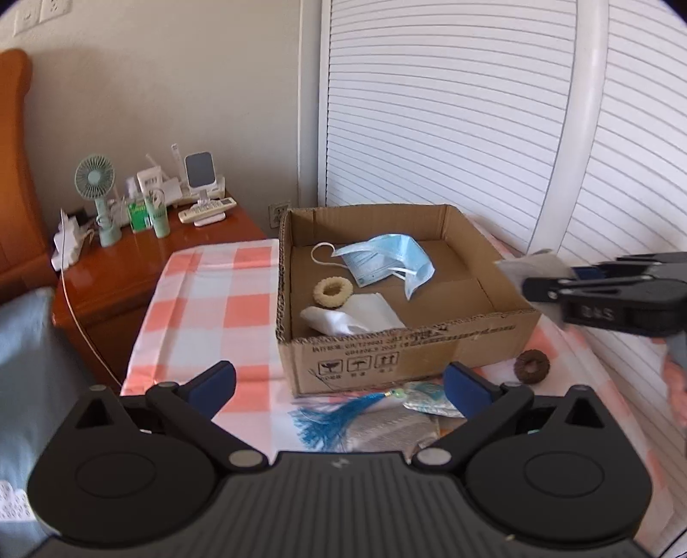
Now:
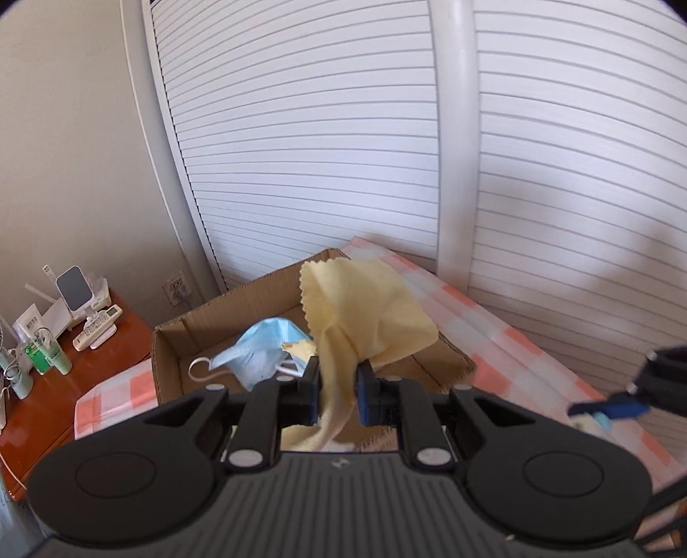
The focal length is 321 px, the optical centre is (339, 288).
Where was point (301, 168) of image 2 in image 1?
[437, 141]
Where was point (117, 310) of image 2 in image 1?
[231, 202]
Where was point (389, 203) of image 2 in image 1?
[502, 193]
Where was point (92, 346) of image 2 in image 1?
[196, 223]
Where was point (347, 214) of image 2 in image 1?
[464, 192]
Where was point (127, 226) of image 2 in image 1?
[257, 142]
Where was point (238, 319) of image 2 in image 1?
[360, 230]
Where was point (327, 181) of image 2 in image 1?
[456, 160]
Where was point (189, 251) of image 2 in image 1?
[303, 184]
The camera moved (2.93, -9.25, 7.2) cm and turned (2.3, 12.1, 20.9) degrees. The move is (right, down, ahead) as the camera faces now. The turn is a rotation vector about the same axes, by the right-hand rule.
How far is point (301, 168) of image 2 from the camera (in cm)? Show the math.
Match in image 1: (437, 141)
Lens distortion: too large to triangulate
Depth ≈ 55.7 cm
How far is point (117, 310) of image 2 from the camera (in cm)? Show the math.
Match in image 1: (231, 202)
Lens distortion: too large to triangulate
Depth ≈ 55.2 cm
